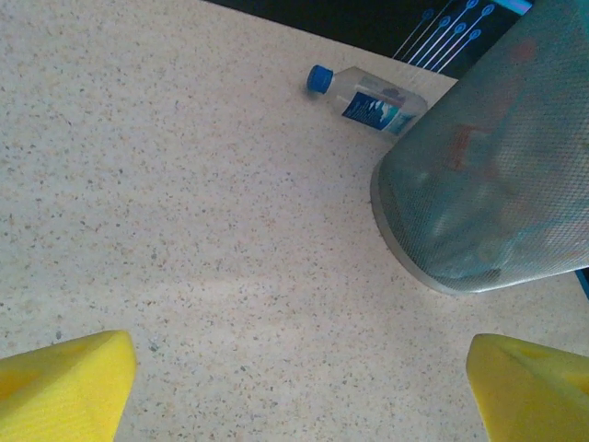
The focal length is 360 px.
The spot at pixel column 19, row 174 lies at roughly 27.9 cm from the camera.
In this image, the depth of the bin at column 488, row 184 is roughly 30.5 cm.
In camera coordinates, the spot at pixel column 515, row 59 has a depth of 27.6 cm.
In this photo, of the spot at pixel column 314, row 68 and the spot at pixel column 588, row 217, the one closer to the camera is the spot at pixel column 588, row 217.
Of the spot at pixel column 356, row 360 and the spot at pixel column 267, row 107, the one farther from the camera is the spot at pixel column 267, row 107.
From where the picture was taken, the spot at pixel column 261, row 54 is about 46.5 cm away.
A string stretched from the bin at column 488, row 184 to the spot at pixel column 261, row 54 would measure 32.2 cm.
